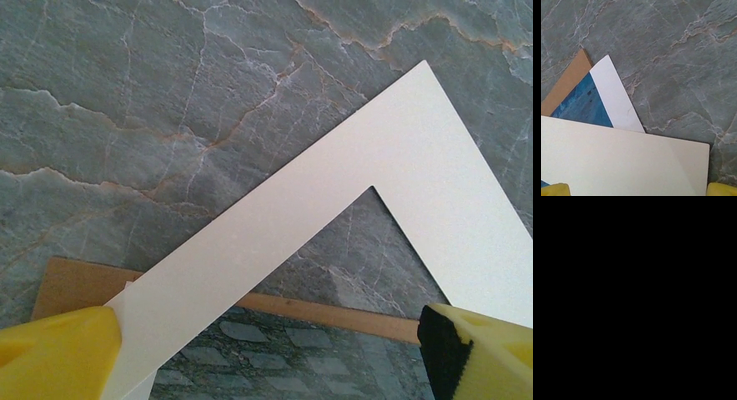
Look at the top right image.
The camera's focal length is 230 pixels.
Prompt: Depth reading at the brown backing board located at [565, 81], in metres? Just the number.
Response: 0.159

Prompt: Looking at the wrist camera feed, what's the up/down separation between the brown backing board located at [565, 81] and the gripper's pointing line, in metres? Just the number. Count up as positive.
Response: 0.020

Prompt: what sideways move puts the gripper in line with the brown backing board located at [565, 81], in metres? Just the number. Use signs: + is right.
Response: -0.051

